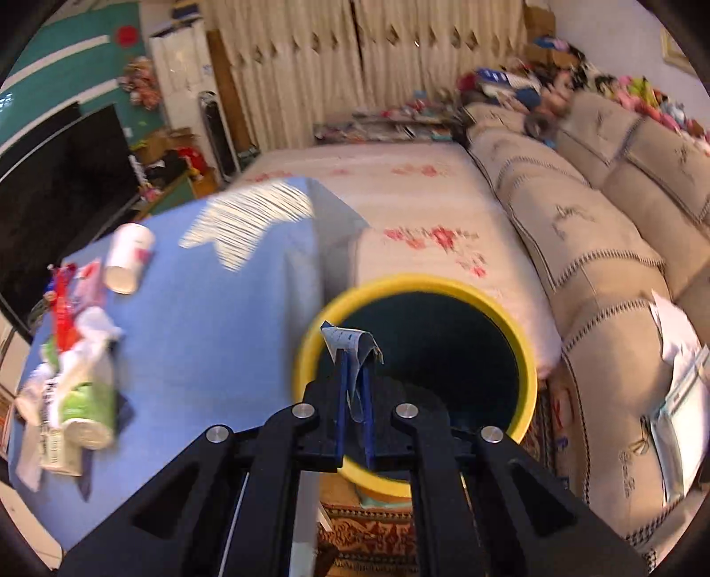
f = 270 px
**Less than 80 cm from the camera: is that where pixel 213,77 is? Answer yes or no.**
no

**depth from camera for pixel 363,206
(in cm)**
128.9 cm from the camera.

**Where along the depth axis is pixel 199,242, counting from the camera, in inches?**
About 12.7 in from the camera.

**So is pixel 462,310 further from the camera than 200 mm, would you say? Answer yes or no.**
yes

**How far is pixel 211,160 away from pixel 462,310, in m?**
2.509 m

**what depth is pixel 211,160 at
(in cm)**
200.8 cm from the camera.

